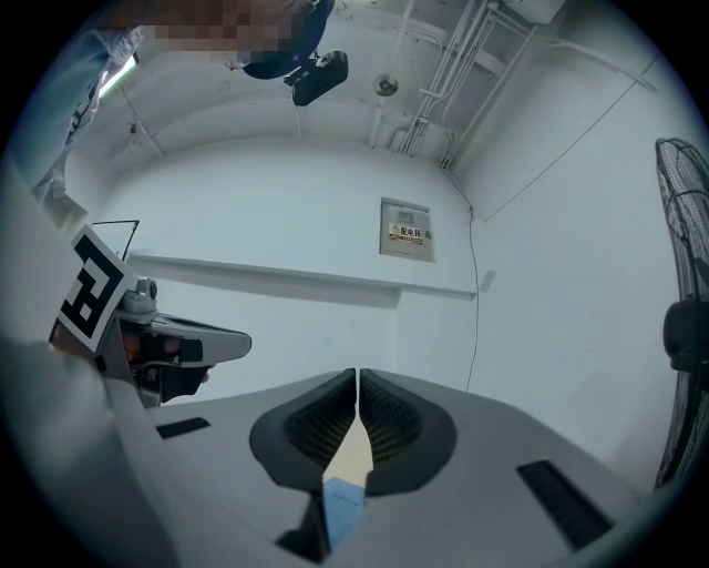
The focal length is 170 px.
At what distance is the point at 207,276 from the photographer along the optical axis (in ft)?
3.408

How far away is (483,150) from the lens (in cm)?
119.2

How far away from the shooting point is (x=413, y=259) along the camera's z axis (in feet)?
4.162

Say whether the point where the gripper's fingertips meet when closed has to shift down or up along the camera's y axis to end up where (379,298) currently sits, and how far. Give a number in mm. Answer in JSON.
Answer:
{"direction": "down", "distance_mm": 63}

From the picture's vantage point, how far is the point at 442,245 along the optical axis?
1.312 meters

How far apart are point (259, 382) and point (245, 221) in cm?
116.1

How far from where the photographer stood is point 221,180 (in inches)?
44.95

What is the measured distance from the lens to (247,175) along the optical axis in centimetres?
119.7

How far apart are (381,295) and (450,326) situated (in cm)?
58.8

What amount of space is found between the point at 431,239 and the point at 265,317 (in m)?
1.457

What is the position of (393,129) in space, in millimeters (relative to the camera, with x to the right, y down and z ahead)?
(368, -1682, 1412)

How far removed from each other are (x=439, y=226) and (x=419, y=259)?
405 millimetres

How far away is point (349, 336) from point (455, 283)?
36.30 inches

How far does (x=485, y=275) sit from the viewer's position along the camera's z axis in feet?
3.923

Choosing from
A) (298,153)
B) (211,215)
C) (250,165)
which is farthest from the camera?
(298,153)

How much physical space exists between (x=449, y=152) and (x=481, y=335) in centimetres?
200.7

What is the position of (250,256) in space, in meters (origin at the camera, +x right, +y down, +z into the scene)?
(-0.742, -0.182, 1.009)

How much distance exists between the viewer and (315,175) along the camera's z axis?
4.276ft

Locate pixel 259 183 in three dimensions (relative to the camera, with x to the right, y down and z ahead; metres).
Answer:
(-0.869, -0.868, 1.191)

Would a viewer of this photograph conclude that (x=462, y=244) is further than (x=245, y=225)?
Yes

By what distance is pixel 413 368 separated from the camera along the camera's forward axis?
1.061 m

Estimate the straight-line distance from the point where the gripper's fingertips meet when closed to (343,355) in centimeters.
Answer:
108.1

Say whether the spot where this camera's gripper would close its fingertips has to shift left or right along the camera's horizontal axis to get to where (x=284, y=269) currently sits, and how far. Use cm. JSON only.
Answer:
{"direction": "left", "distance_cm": 49.1}

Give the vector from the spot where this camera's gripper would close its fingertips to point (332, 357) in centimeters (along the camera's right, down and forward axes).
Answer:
(-17.7, 45.1, 96.4)

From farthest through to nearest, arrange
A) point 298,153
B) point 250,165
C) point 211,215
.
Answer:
1. point 298,153
2. point 250,165
3. point 211,215

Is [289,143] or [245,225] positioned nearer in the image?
[245,225]

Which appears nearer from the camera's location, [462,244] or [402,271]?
[402,271]
